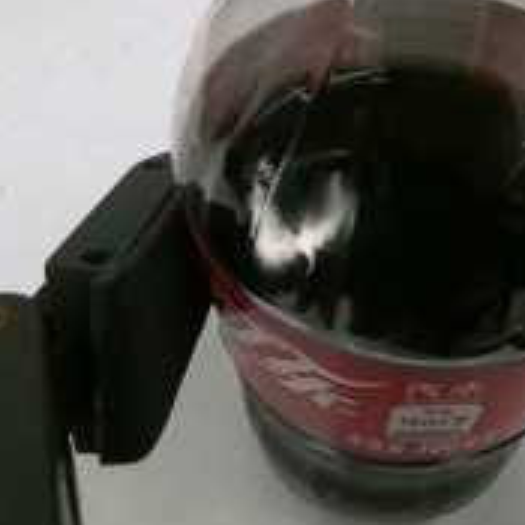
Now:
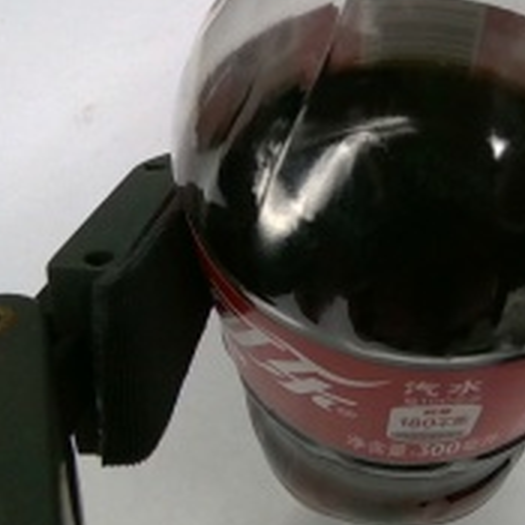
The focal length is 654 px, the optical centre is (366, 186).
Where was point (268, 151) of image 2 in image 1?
moved
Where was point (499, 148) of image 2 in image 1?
moved
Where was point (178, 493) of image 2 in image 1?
hidden
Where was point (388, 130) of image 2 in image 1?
moved
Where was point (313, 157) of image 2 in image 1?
moved
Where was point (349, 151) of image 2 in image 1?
moved
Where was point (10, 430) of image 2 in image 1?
on the gripper
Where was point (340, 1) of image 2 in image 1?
moved
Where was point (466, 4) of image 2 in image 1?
moved
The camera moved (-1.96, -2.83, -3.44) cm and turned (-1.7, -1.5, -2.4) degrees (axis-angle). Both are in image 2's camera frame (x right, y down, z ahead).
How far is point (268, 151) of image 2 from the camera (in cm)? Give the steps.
In image 1: it moved, so can't triangulate
Estimated depth ≈ 7.1 cm
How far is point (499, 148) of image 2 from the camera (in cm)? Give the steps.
In image 1: it moved, so can't triangulate
Estimated depth ≈ 6.6 cm
